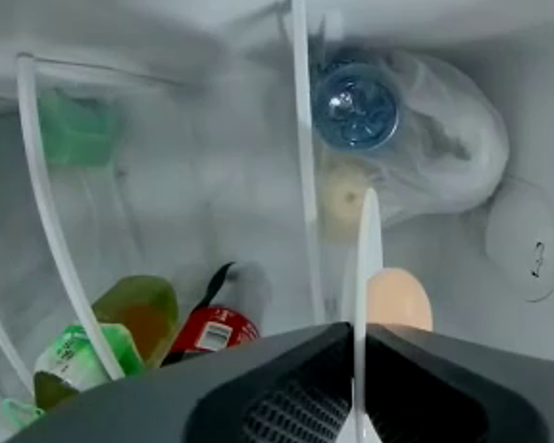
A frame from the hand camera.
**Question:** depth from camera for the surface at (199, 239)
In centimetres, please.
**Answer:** 51.7

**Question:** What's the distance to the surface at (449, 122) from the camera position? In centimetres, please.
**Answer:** 20.3

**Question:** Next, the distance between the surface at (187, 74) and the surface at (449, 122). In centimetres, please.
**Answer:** 33.2

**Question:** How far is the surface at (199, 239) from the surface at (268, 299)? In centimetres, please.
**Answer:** 15.8

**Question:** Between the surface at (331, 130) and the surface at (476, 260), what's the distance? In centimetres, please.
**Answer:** 26.8

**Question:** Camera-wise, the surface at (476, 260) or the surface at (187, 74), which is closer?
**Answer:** surface at (476, 260)

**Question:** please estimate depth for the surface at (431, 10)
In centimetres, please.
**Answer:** 13.6

